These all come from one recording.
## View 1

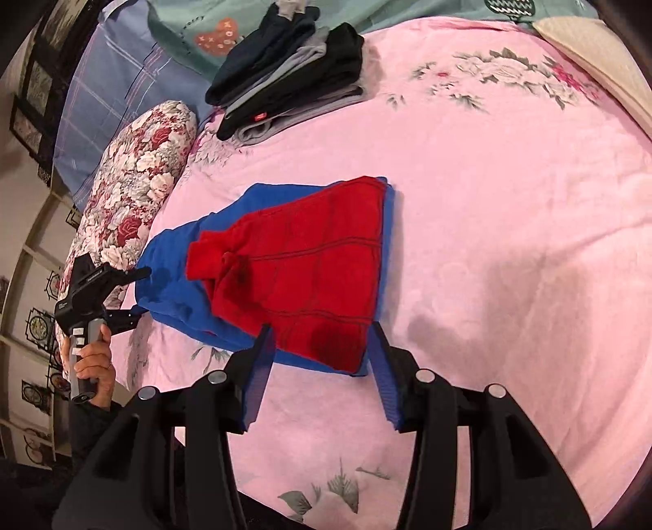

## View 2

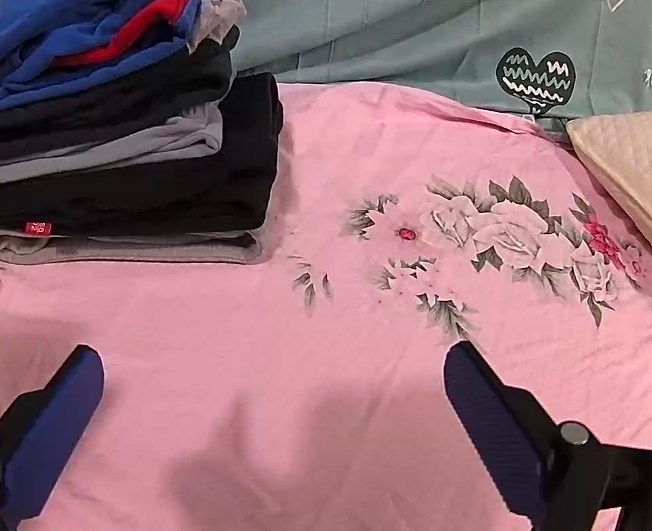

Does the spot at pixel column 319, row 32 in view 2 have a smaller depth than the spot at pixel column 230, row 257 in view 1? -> no
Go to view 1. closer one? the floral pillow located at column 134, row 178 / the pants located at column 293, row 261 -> the pants
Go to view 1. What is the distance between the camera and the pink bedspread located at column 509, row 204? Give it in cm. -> around 16.2 centimetres
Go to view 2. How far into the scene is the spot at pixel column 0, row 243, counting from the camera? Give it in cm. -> around 26.7 centimetres
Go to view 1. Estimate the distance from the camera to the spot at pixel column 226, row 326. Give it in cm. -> around 21.9 centimetres
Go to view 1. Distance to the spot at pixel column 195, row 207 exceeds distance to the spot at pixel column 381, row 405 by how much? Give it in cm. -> around 29.4 centimetres
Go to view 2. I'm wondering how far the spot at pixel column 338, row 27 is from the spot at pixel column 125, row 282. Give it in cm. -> around 38.5 centimetres
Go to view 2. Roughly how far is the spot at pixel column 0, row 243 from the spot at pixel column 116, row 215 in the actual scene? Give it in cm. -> around 12.9 centimetres
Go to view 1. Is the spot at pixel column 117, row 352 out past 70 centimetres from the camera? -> no
